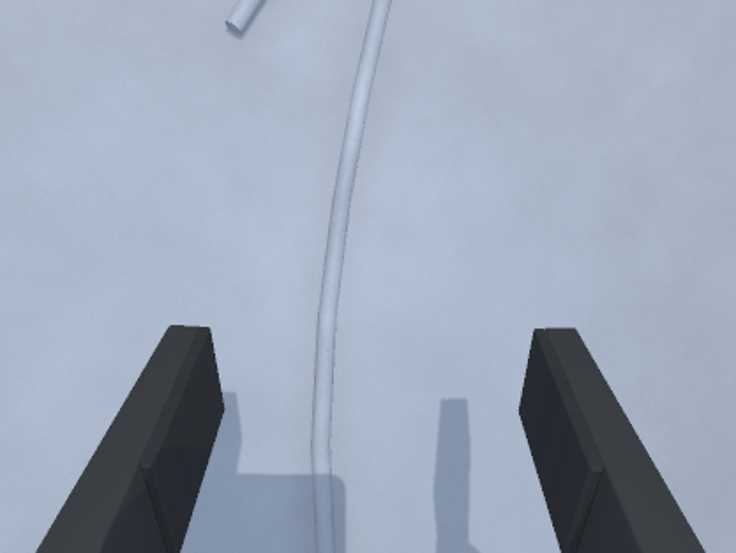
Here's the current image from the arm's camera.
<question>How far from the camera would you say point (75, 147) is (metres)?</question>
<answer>Maybe 0.167 metres.</answer>
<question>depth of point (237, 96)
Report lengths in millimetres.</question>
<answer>It's about 174 millimetres away.</answer>
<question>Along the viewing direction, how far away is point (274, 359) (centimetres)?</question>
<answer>Approximately 17.3 centimetres.</answer>
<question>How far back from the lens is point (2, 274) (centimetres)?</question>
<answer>It's roughly 16.3 centimetres from the lens.</answer>
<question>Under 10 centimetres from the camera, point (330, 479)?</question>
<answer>No</answer>
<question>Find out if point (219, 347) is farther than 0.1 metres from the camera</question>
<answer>Yes</answer>
